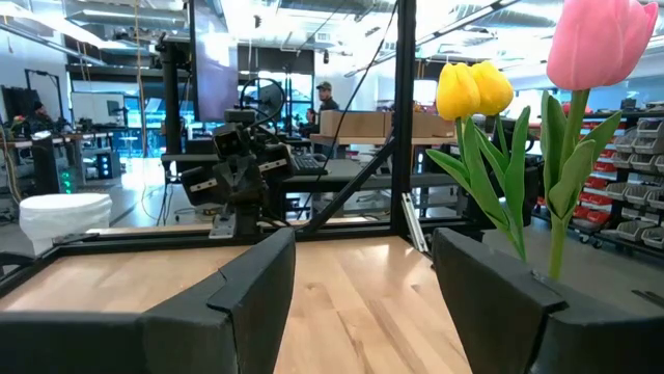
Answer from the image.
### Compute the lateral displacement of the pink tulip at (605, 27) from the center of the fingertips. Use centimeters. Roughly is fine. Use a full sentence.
For the fingers to line up with the pink tulip at (605, 27), the hand should shift 12 cm right.

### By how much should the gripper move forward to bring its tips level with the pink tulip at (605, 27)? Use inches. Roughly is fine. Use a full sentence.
For the fingertips to be even with the pink tulip at (605, 27), the arm must advance 3 in.

